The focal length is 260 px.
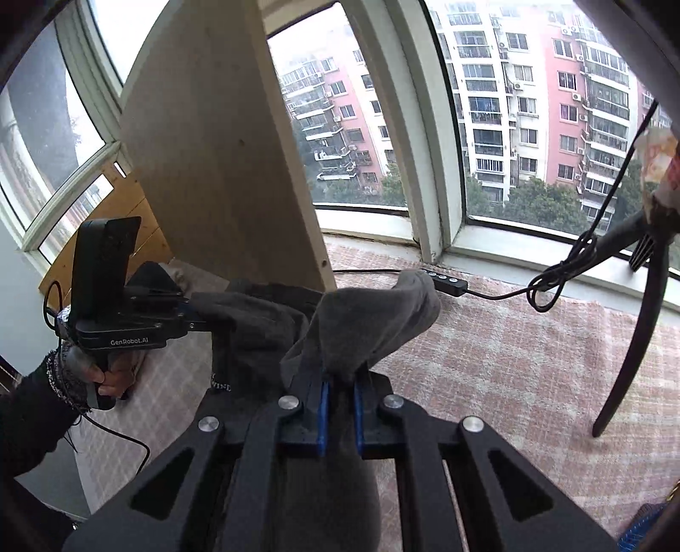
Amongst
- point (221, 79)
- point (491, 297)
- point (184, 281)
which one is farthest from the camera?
point (184, 281)

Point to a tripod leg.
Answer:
(639, 347)

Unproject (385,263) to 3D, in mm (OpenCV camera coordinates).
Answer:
(54, -23, 316)

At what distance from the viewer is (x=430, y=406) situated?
19.0 centimetres

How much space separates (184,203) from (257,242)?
185 mm

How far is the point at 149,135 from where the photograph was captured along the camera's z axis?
11.50 inches

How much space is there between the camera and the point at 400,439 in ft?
0.213

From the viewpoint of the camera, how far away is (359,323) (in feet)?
0.328

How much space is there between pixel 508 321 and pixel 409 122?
20.2cm

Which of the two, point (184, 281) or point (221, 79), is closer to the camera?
point (221, 79)

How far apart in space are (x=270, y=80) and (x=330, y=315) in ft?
0.615

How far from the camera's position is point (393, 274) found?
30.0cm

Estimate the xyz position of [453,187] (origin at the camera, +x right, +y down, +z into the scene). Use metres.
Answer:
(0.122, -0.104, 0.253)

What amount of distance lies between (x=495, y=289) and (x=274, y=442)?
25.2 cm

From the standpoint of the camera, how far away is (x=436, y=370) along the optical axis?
20.9 centimetres

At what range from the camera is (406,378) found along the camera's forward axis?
0.705ft

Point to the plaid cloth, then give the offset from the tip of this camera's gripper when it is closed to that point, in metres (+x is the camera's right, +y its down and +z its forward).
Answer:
[531, 339], offset (0.172, 0.015, 0.059)

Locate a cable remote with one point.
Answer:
(447, 283)

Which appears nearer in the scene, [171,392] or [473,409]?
[473,409]

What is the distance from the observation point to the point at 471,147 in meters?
0.224
